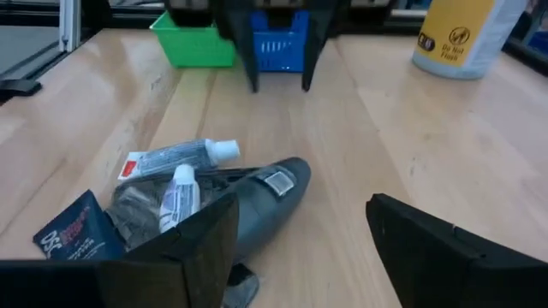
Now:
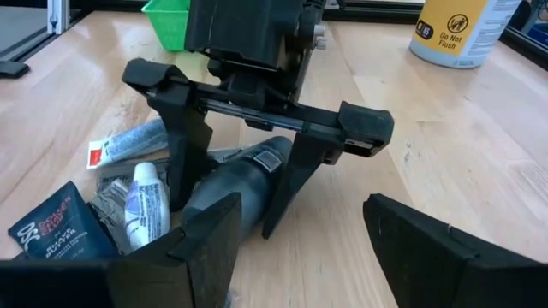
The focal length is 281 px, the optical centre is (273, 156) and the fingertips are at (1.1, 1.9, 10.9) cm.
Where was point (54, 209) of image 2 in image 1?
[74, 217]
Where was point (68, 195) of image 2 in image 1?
[87, 204]
